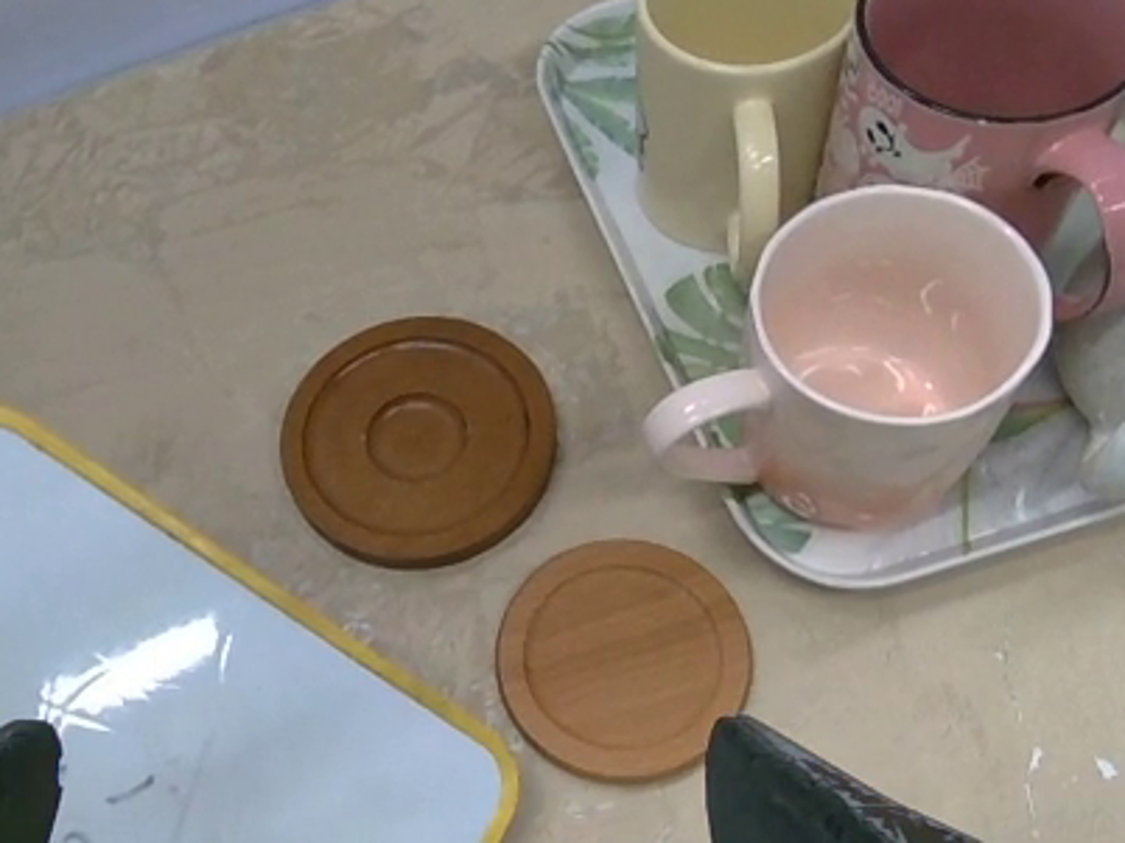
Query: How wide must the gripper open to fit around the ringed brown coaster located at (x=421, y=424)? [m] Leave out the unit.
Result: 0.109
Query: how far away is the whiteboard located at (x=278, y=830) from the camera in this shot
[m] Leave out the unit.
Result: 0.324
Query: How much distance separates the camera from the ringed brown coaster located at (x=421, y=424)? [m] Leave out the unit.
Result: 0.437
